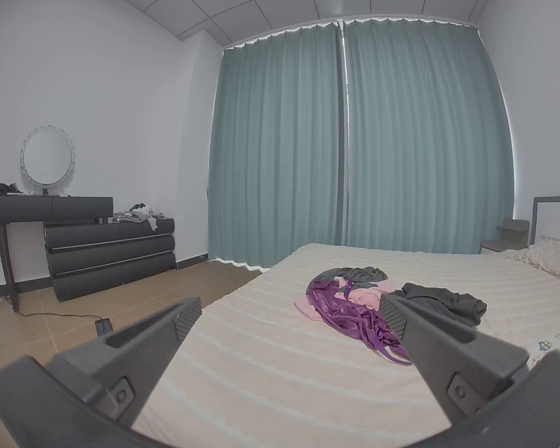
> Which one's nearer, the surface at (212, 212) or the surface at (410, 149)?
surface at (410, 149)
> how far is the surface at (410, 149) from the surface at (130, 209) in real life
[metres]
2.70
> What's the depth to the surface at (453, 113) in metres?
1.16
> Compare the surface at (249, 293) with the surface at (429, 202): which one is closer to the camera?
surface at (249, 293)
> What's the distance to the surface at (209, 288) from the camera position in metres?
1.59
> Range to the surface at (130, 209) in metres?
1.61
